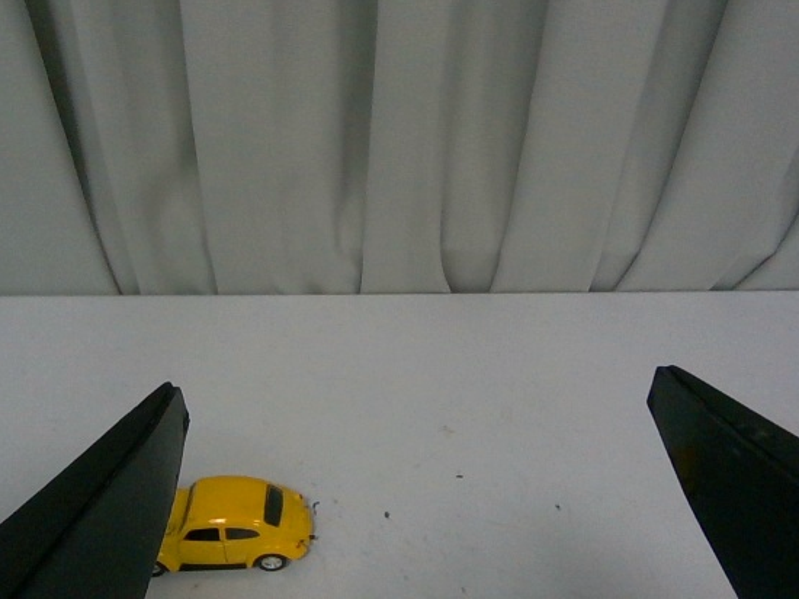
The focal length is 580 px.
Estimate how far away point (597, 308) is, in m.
0.551
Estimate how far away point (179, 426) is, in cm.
10.0
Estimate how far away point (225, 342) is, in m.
0.518
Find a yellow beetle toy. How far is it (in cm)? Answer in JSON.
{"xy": [233, 525], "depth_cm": 31.1}
